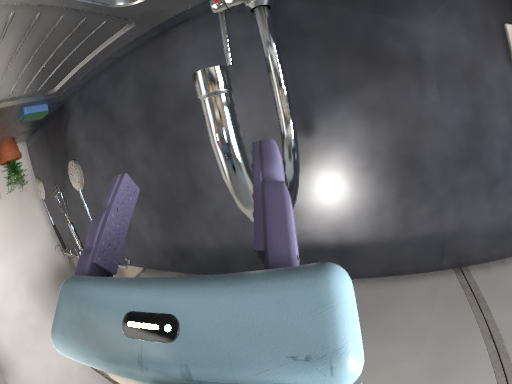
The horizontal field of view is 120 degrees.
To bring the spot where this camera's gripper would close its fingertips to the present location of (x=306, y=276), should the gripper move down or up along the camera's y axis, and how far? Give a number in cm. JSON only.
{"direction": "down", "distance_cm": 3.8}

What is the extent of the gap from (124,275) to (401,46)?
109.4 centimetres

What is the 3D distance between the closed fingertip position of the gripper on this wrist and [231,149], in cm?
4.5

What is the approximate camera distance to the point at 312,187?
1.501 feet

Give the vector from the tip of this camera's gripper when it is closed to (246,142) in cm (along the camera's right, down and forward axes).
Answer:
(-1.8, -7.8, 35.1)

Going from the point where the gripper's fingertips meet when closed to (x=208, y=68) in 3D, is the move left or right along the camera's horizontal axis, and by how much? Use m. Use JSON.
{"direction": "left", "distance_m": 0.030}

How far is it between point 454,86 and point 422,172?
0.567 ft

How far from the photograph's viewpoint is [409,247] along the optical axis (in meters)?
0.430

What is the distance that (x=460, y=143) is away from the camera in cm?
33.0

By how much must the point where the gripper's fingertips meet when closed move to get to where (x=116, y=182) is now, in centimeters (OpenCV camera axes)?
(-7.6, 1.3, 0.2)

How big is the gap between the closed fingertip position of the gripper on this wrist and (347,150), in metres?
0.341

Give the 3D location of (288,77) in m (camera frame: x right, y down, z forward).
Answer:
(0.058, -0.204, 0.399)

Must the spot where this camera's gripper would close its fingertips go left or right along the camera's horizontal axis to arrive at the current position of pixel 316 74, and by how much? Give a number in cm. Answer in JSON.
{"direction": "right", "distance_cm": 10.6}

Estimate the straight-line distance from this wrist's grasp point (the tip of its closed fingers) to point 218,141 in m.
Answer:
0.048

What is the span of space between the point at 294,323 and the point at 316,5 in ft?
1.532

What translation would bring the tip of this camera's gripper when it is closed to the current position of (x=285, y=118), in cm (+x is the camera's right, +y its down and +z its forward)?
(4.1, -8.2, 20.5)

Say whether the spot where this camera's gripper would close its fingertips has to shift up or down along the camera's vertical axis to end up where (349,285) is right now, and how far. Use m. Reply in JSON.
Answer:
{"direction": "down", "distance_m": 0.041}

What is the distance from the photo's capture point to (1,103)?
0.342 metres

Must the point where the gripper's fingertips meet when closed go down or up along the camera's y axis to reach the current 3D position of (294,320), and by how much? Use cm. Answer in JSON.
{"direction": "down", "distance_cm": 4.6}

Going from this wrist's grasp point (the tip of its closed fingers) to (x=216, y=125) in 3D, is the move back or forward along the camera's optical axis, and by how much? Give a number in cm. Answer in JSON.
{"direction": "forward", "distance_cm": 3.6}
